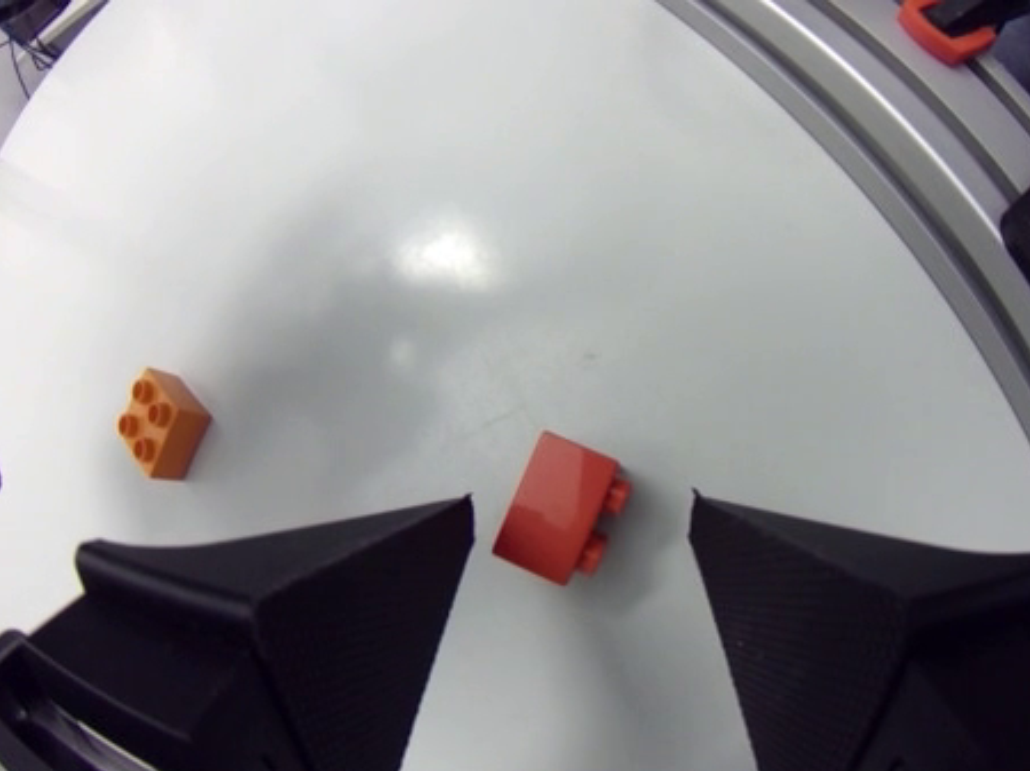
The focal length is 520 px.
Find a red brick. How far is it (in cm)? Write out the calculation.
Location: (555, 497)
Opposite edges: (536, 576), (590, 449)
Size in pixels = √((590 − 536)² + (576 − 449)²) = 138 px
True size ≈ 3.2 cm
Depth = focal length × true size / size in pixels = 520 × 3.2 / 138 = 12.1 cm
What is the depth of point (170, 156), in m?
0.200
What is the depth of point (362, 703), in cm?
6.9
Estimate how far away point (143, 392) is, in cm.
14.4
